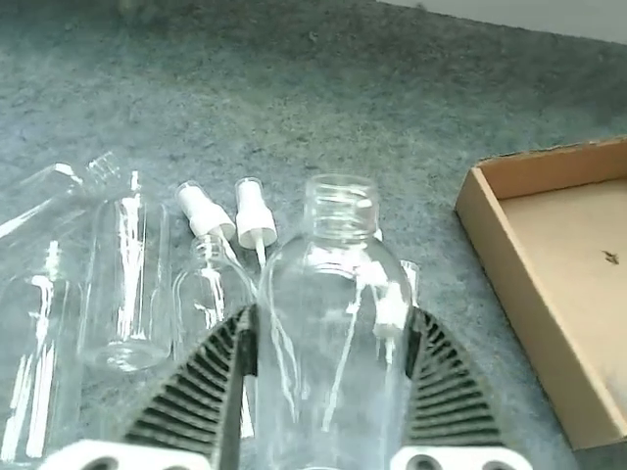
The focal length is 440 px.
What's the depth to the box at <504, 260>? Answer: 0.241 m, roughly.
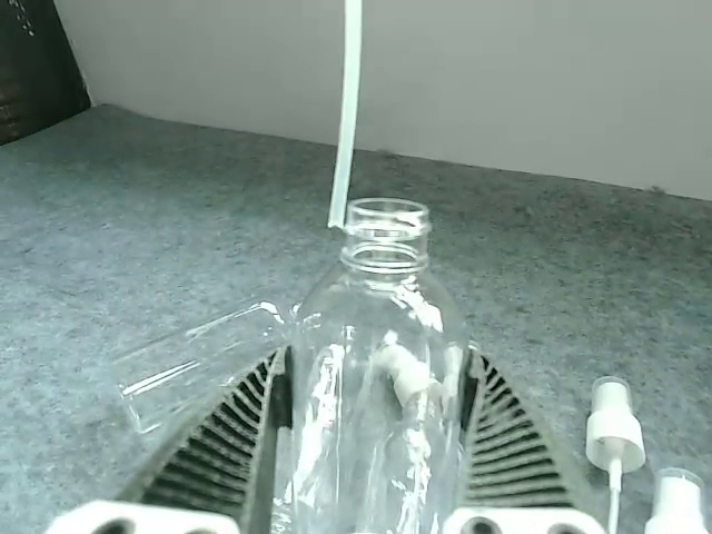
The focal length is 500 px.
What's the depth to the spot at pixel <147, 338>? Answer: 0.310 m, roughly.
